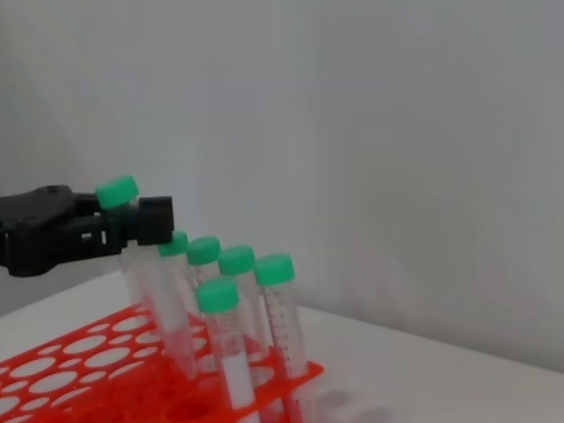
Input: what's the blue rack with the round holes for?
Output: The rack is red, not blue.
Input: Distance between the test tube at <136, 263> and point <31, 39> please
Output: A straight line from the test tube at <136, 263> to point <31, 39> would be 0.449 metres long.
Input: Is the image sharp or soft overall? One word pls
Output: Soft
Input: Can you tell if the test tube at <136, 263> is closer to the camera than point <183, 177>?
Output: Yep
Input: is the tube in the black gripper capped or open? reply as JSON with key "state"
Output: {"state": "capped"}
